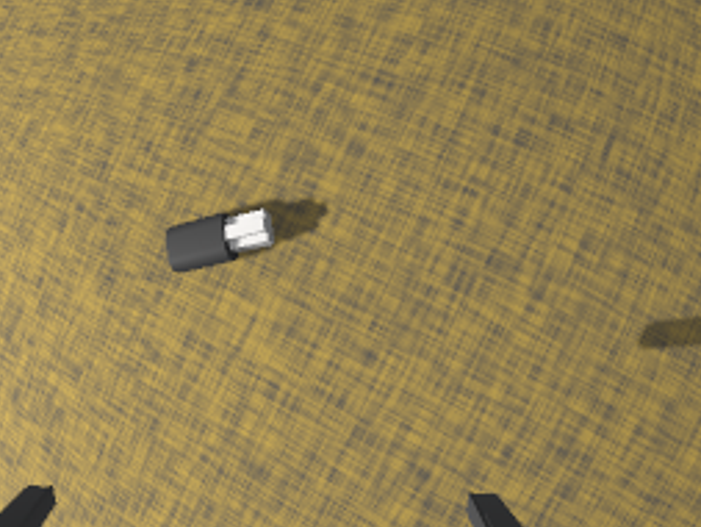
closest to cam between point (164,176) and point (353,439)?
Point (353,439)
What's the distance to the plug @ (217,239) from the camera position?
20.4 cm
How far is it from point (353,439) over to the plug @ (217,239)?
8.5 cm
In this image, is point (358,273) over 11 cm away from the camera? (Y/N)
Y
Work out how much farther point (1,253) lies from the camera than point (386,267) does.
4.2 cm
Along the viewing direction, how far away is point (112,159)?
23.5 cm
